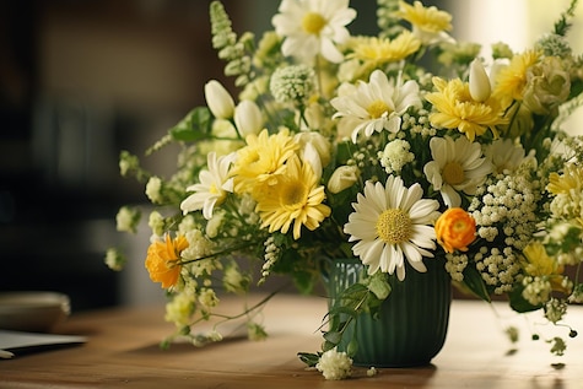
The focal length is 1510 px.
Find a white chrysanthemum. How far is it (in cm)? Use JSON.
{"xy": [393, 226], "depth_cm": 142.5}
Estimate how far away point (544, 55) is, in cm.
151.1
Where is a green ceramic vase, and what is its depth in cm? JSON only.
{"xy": [399, 315], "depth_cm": 150.0}
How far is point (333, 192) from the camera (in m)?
1.463
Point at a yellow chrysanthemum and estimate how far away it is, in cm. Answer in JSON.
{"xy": [292, 199], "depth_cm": 145.0}
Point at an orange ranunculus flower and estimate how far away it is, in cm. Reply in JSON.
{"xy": [166, 259], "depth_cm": 146.9}
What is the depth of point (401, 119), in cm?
147.2
